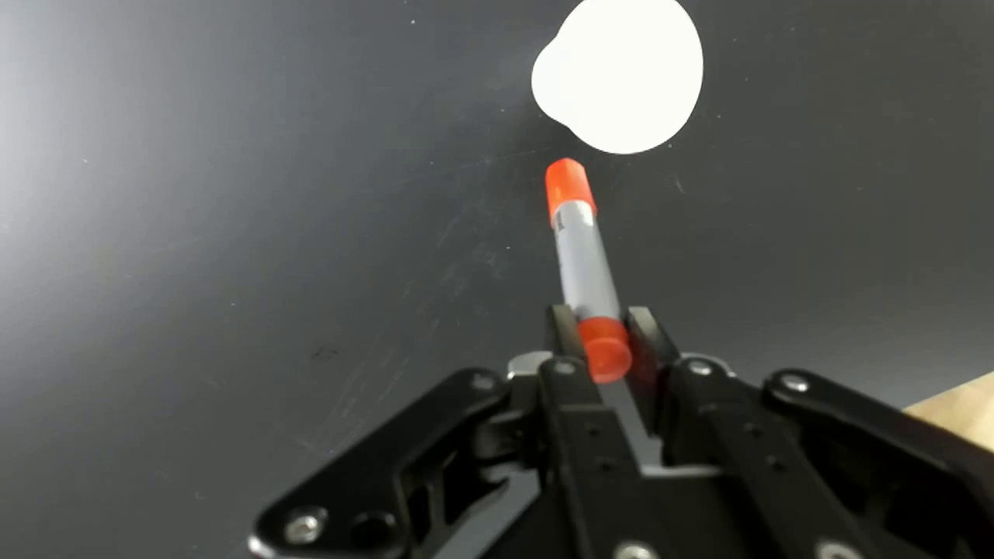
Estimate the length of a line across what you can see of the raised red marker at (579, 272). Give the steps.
Physical size ≈ 1.7 cm
Edges: (560, 277), (608, 265)
Size in the image = √((608 − 560)² + (277 − 265)²) = 49 px
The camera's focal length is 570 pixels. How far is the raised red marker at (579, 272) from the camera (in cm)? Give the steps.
Depth = focal length × physical size ÷ size in the image = 570 × 1.7 ÷ 49 = 19.8 cm
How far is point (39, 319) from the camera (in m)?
0.404
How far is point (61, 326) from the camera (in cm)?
40.8
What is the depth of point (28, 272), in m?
0.394
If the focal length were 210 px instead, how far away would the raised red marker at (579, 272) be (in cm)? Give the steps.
Depth = focal length × physical size ÷ size in the image = 210 × 1.7 ÷ 49 = 7.3 cm
